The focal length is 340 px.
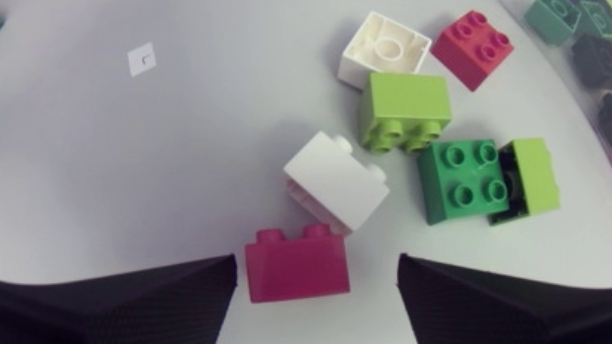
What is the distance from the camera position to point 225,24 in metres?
0.17

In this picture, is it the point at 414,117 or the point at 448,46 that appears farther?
the point at 448,46

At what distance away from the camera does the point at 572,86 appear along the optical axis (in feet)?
0.51

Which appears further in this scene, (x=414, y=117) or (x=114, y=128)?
(x=114, y=128)

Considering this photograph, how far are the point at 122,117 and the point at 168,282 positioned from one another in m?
0.12

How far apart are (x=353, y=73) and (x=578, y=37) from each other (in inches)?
5.45

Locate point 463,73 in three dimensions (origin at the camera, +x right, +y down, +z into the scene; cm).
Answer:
(8.0, -5.1, 15.4)

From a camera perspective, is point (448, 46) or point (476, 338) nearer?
point (476, 338)

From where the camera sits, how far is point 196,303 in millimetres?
78

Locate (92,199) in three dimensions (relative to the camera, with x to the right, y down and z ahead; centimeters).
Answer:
(-10.2, 1.3, 13.8)

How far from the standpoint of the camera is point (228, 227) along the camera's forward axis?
5.36 inches

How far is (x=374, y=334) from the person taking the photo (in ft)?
0.41

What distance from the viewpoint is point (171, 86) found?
155mm

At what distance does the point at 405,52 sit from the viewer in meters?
0.14

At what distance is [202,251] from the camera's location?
5.24 inches

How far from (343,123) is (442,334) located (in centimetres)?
10.0

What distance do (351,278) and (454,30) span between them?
12.6 cm

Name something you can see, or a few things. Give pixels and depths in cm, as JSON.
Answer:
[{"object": "white brick", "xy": [335, 181], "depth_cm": 11.0}, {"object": "magenta brick", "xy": [298, 266], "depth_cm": 10.2}, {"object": "green brick", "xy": [463, 180], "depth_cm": 12.4}]
